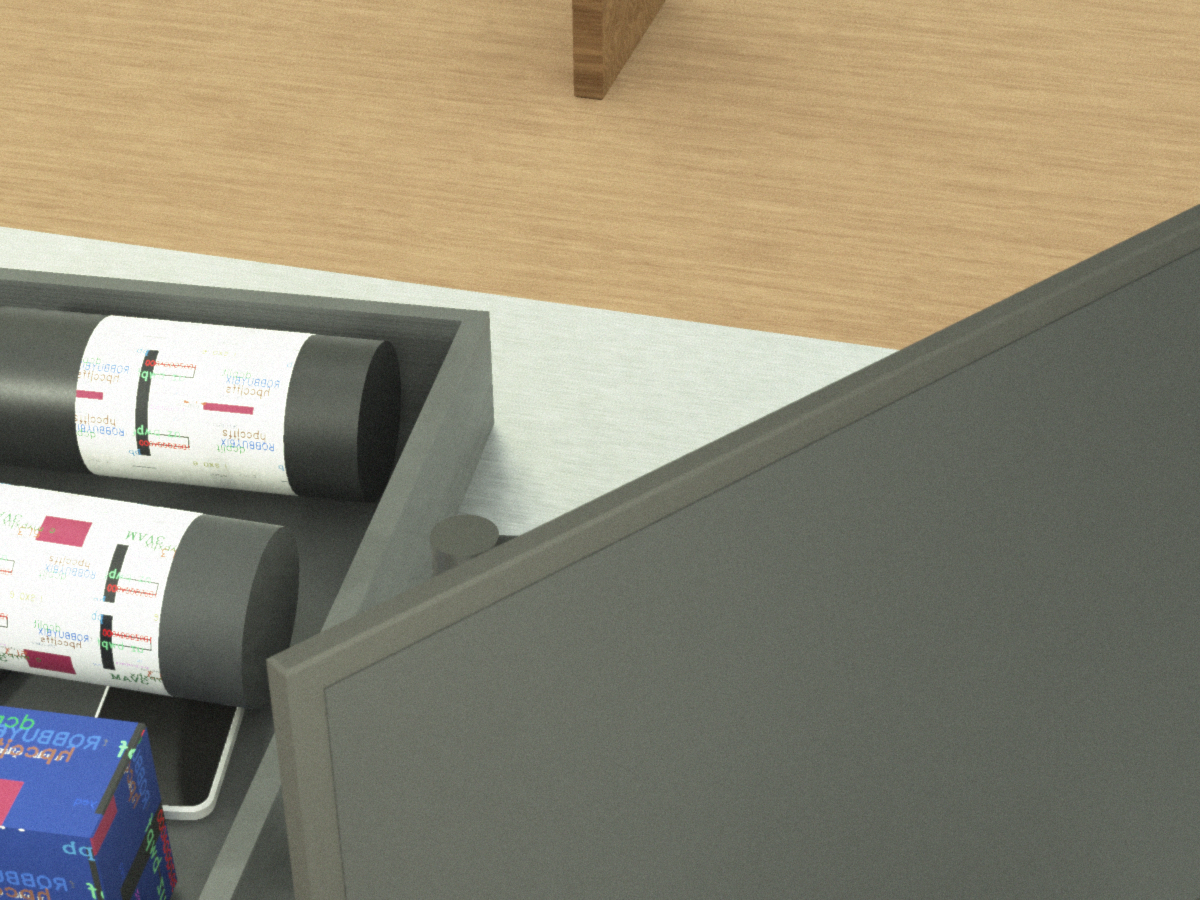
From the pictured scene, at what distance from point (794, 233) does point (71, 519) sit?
81.79 inches

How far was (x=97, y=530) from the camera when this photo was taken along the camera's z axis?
3.536 ft

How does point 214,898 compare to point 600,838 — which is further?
point 214,898

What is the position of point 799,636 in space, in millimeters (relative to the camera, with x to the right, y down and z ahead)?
(54, 50, 621)

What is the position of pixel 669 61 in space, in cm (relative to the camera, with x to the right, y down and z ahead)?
(10.6, -59.1, 351.4)

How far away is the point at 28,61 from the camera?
11.614 feet

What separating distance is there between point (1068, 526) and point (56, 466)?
718 mm

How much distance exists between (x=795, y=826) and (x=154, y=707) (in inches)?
20.56

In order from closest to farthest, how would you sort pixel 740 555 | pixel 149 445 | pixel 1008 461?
1. pixel 740 555
2. pixel 1008 461
3. pixel 149 445

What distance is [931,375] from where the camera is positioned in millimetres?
608

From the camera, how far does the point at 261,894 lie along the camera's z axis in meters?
0.958

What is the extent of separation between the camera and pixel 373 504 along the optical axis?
1.258m

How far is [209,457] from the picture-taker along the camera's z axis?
122.4 centimetres

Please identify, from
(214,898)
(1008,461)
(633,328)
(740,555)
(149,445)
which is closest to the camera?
(740,555)

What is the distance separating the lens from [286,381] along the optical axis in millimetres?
1211

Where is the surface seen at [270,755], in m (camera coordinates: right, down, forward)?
(-0.141, 0.130, 0.986)

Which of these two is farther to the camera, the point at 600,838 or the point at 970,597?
the point at 970,597

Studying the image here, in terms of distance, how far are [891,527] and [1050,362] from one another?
6.6 cm

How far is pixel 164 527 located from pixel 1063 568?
51.5 cm

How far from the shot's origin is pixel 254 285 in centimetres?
145.8

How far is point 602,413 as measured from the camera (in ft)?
4.377

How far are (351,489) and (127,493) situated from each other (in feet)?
0.447

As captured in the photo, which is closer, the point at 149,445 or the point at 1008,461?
the point at 1008,461
